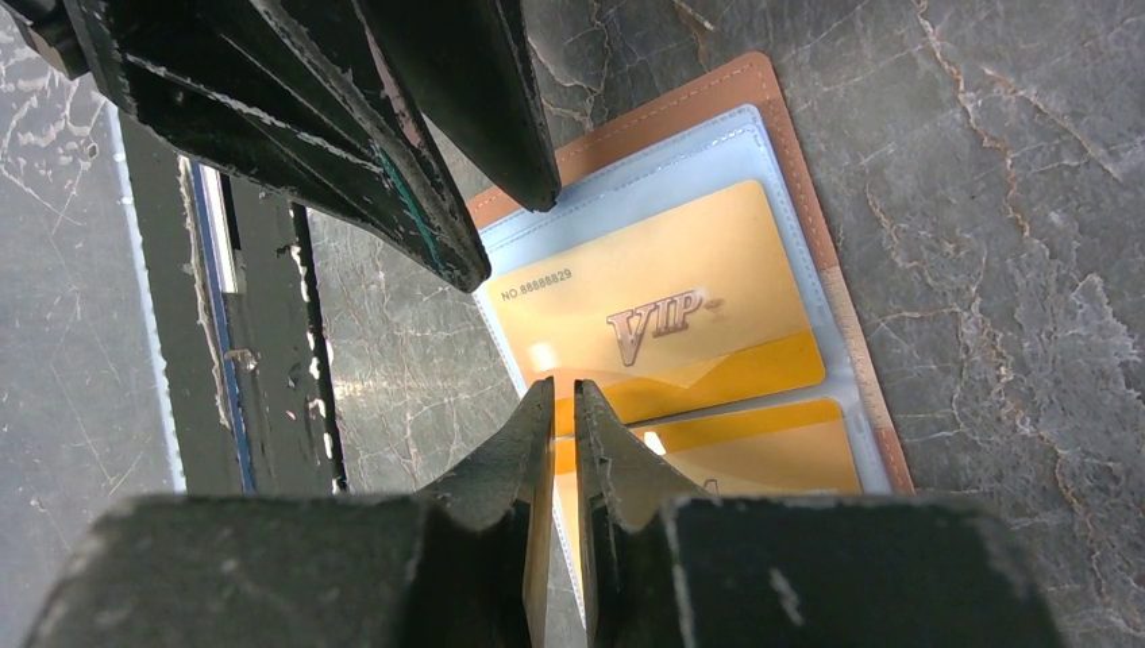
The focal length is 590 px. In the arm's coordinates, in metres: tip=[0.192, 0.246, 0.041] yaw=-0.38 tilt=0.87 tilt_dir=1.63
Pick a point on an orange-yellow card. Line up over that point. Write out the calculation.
Orange-yellow card: at (658, 311)
Going straight down, the gripper lands at: (615, 367)
Gap right in the picture ≈ 0.018 m
Gap up in the picture ≈ 0.020 m
Picture right, in the arm's axes = (cos(yaw), sin(yaw)) = (cos(-0.38), sin(-0.38)) = (0.929, -0.371)
Picture up, in the arm's axes = (-sin(yaw), cos(yaw)) = (0.371, 0.929)
Move = gap right * picture right + gap up * picture up = 0.018 * (0.929, -0.371) + 0.020 * (0.371, 0.929) = (0.024, 0.012) m
Goal = tip + move = (0.192, 0.246) + (0.024, 0.012) = (0.216, 0.258) m
Length of the move = sqrt(0.024^2 + 0.012^2) = 0.027 m
Lined up before moving (within 0.02 m)? 0.027 >= 0.02, so no
